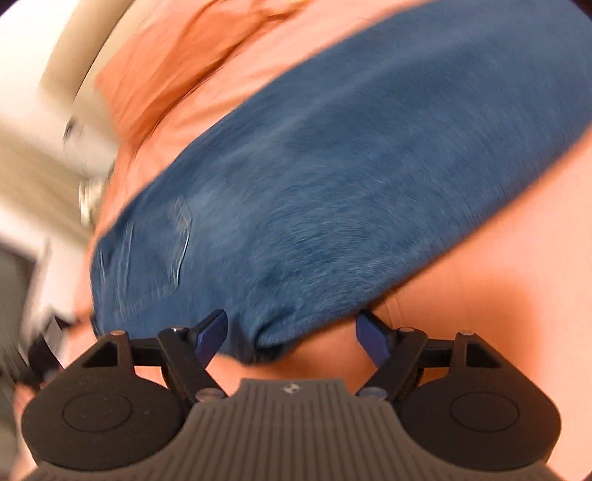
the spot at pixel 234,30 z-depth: 468 mm
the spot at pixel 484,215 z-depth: 110 mm
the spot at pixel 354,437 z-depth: 43 mm
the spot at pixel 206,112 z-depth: 409 mm
